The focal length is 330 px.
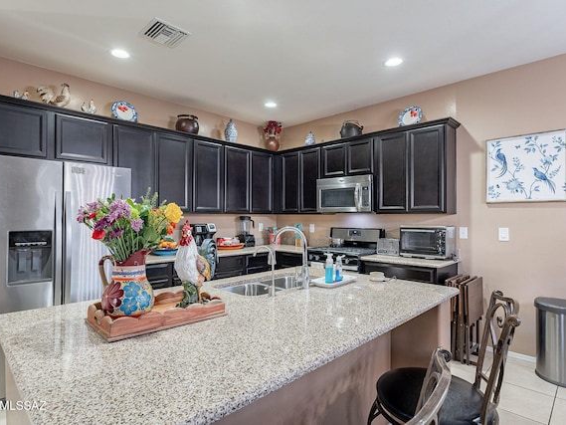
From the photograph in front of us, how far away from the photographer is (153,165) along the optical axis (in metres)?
3.59

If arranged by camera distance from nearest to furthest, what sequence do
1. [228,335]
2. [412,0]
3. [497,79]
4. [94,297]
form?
[228,335], [412,0], [94,297], [497,79]

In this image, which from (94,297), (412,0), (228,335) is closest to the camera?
(228,335)

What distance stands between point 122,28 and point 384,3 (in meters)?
1.92

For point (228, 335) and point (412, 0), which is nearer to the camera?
point (228, 335)

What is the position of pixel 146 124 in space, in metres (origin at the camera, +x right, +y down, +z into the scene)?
(-1.50, -0.96, 3.59)

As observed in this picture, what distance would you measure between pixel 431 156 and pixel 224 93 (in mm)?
2390

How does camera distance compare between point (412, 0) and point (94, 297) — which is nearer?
point (412, 0)

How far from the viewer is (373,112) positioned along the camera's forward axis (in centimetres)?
422

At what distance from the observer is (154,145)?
11.8 feet

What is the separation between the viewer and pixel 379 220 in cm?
416

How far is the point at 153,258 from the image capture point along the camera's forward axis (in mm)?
3382

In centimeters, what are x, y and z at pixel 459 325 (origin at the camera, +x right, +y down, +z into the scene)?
(159, 103, 301)

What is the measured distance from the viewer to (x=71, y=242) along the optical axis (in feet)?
8.58

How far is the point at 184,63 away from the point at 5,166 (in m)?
1.68

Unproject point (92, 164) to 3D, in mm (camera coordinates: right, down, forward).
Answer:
(-1701, -425, 2903)

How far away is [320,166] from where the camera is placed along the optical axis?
14.5 feet

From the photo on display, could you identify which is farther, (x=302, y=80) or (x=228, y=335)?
(x=302, y=80)

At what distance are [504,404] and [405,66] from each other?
2883 millimetres

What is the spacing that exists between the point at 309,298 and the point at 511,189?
259cm

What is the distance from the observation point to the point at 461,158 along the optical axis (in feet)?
11.5

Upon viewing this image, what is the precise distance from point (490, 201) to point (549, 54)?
137 centimetres

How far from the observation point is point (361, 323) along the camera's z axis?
1341 mm
